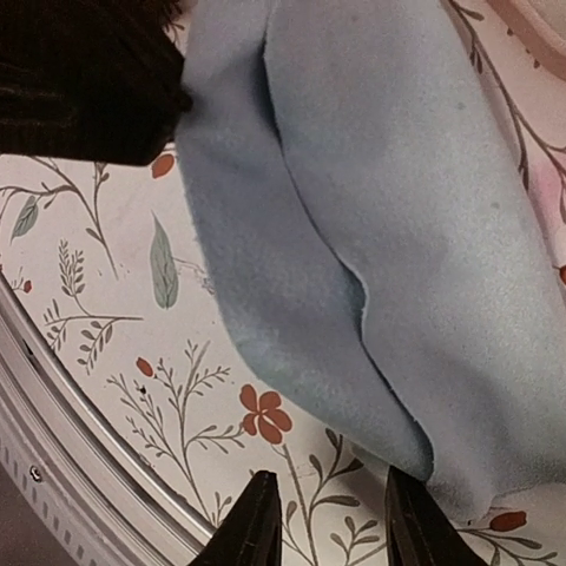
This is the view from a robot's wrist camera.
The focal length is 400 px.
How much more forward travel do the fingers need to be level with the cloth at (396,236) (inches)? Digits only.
1.0
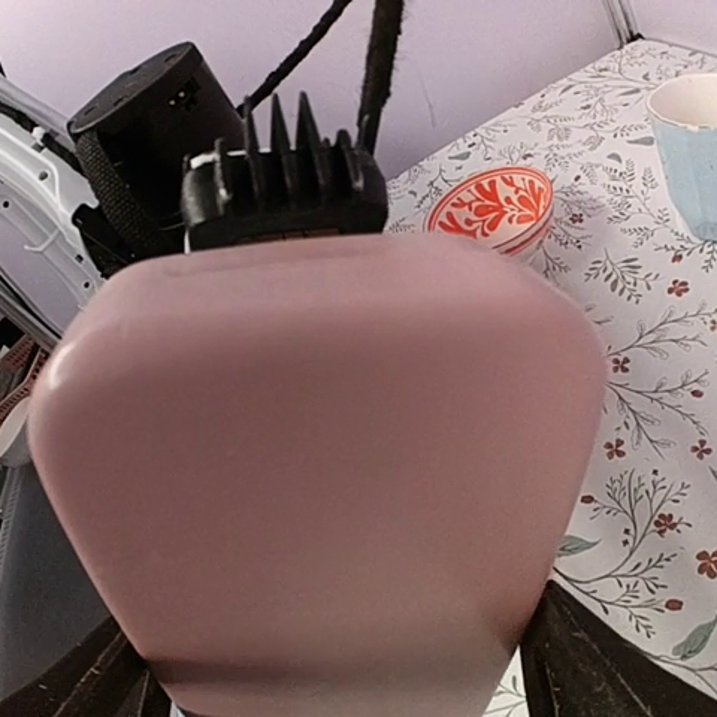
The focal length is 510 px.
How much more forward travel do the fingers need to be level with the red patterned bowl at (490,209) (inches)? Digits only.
15.3
